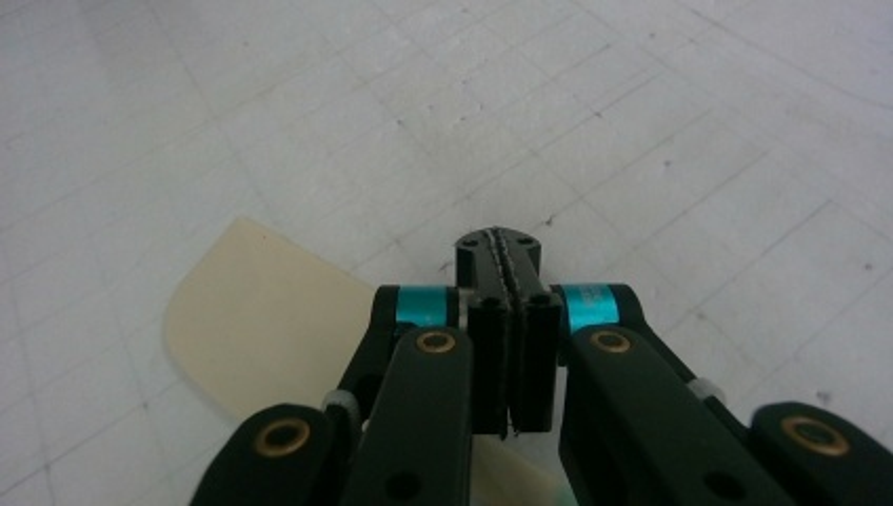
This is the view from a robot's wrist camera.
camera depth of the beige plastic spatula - 11.6 centimeters
